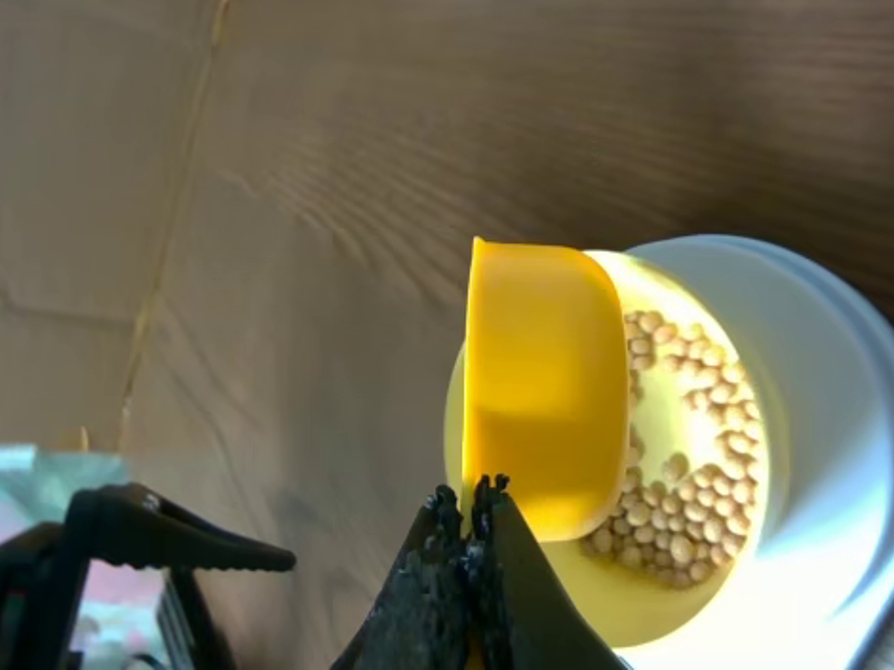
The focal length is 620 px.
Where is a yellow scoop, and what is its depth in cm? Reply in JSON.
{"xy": [544, 383], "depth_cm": 11.2}
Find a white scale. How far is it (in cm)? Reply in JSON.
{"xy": [794, 615], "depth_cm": 18.2}
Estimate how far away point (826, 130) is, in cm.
22.4
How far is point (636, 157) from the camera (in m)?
0.285
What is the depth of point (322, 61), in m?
0.551
